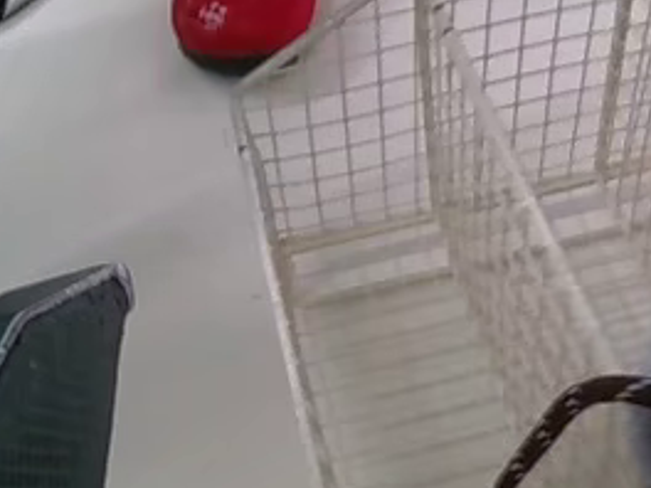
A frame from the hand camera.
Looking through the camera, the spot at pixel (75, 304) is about 3.6 in away.
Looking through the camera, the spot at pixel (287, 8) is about 18.4 in away.
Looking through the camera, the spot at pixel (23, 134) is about 18.7 in away.
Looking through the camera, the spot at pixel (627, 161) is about 15.7 in away.
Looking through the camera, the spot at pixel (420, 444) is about 13.6 in away.
